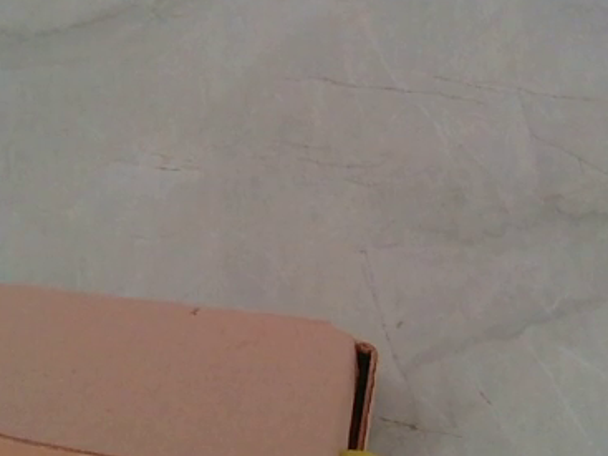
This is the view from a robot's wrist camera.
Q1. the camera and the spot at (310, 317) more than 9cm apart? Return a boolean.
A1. True

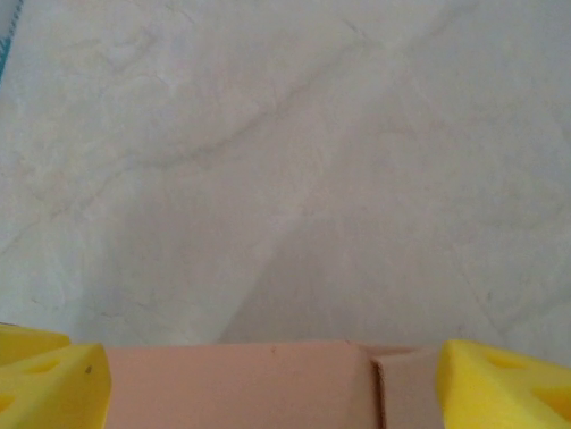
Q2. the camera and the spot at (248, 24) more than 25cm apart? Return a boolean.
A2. True

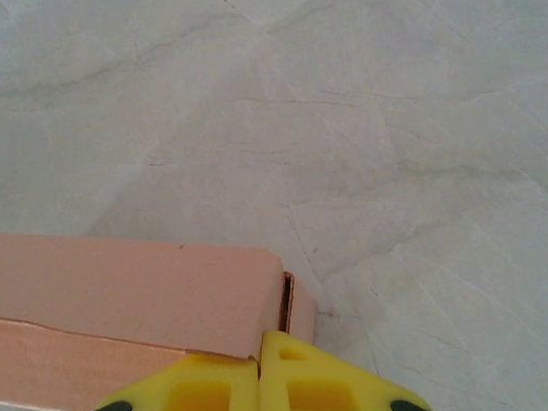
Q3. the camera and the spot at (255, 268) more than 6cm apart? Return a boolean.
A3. True

